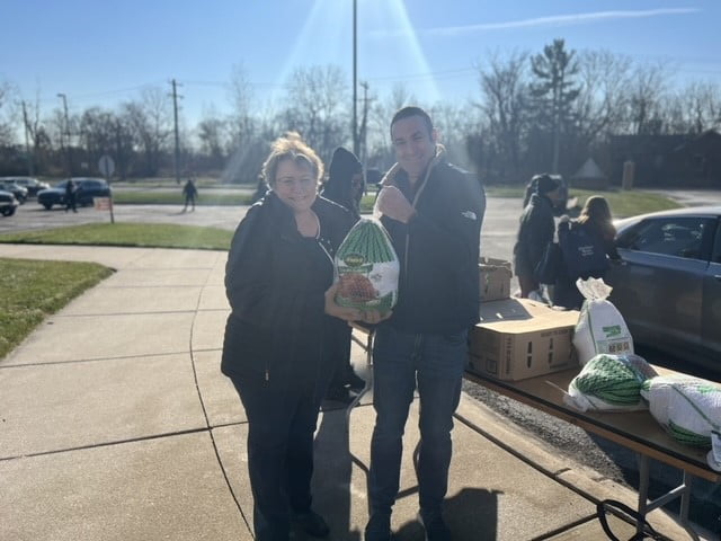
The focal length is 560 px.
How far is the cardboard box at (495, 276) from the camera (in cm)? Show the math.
Edge pixels: (494, 258), (494, 301)
Real size ≈ 30.6 cm
Size in the image = 301 - 258 = 43 px
Distance = focal length * real size / size in the image = 560 * 30.6 / 43 = 398.5 cm
